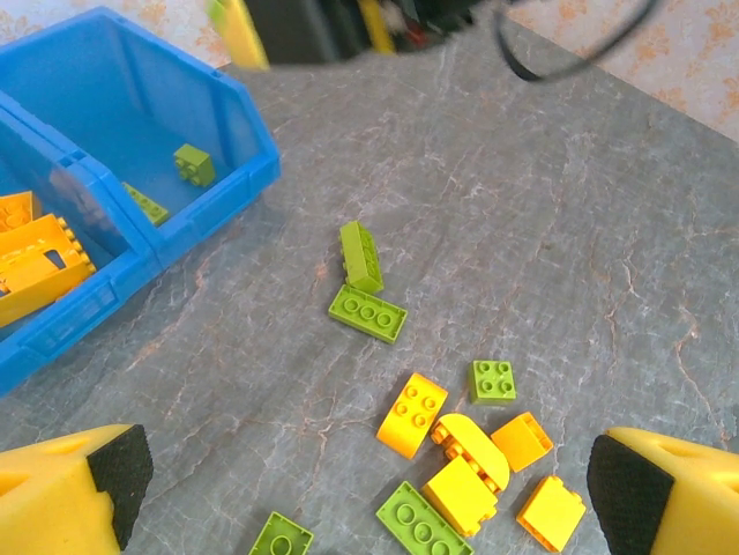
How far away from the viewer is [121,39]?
1.515 ft

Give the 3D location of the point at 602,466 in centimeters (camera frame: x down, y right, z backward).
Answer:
(3.7, 4.7, -8.9)

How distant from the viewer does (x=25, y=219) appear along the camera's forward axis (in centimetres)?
41.5

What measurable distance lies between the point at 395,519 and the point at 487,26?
0.723 metres

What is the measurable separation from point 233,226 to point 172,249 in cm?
8.0

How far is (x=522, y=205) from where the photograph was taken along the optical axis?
506 mm

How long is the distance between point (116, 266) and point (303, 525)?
0.791ft

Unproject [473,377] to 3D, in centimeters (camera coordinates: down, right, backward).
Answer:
(8.1, 9.0, -37.2)

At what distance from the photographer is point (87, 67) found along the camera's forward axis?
1.540 feet

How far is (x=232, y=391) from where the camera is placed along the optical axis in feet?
1.201

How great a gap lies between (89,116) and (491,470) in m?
0.531

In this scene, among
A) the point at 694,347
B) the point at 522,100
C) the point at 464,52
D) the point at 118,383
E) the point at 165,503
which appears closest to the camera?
the point at 165,503

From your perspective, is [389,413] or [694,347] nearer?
[389,413]

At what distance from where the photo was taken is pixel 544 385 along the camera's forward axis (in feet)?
1.276

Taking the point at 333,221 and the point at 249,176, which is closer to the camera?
the point at 249,176

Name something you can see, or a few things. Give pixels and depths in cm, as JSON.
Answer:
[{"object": "loose legos", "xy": [462, 457], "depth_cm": 33.1}]

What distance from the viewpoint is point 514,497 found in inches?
13.25

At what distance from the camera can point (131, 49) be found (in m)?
0.464
